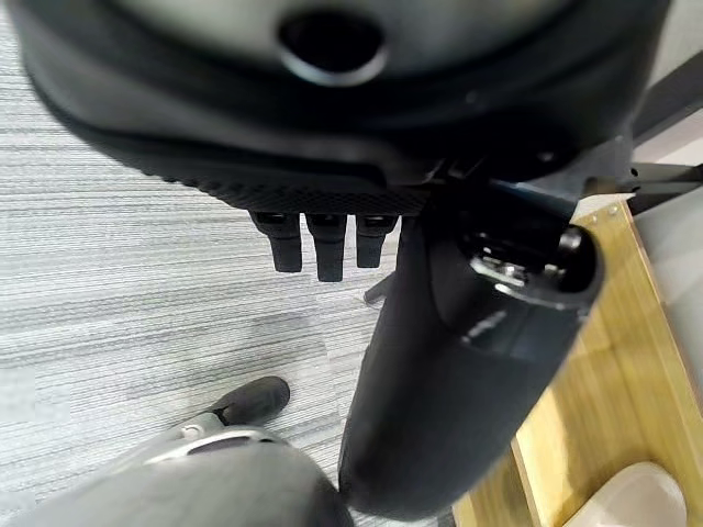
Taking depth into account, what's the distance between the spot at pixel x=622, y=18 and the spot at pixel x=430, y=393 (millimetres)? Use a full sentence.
From the spot at pixel x=622, y=18 to the spot at pixel x=430, y=393 it is 65 millimetres.
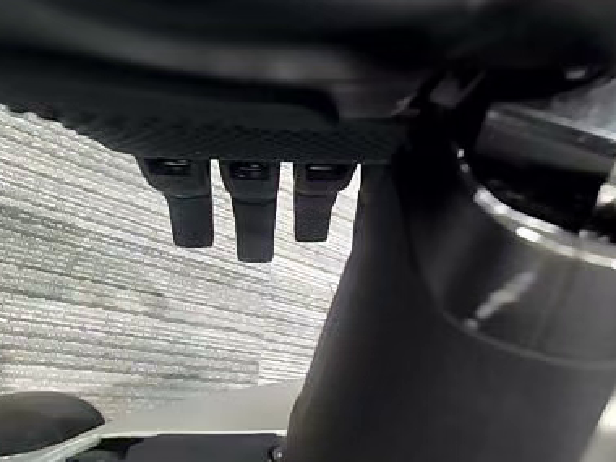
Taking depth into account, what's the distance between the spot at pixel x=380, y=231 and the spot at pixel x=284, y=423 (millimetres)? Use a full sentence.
From the spot at pixel x=380, y=231 to the spot at pixel x=284, y=423 it is 82 millimetres.
